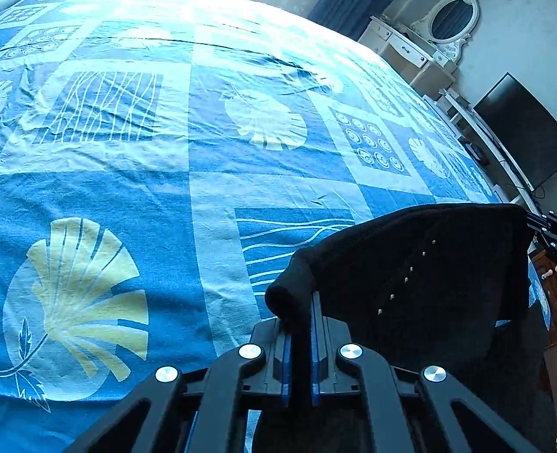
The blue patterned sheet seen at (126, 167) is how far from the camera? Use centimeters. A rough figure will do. 21 cm
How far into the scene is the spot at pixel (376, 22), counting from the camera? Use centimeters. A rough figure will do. 214 cm
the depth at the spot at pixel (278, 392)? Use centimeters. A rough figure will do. 6 cm
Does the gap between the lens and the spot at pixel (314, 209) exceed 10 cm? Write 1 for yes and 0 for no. 1
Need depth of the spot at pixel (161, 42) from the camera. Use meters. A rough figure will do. 0.37 m
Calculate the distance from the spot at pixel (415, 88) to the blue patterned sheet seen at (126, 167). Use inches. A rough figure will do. 96 in
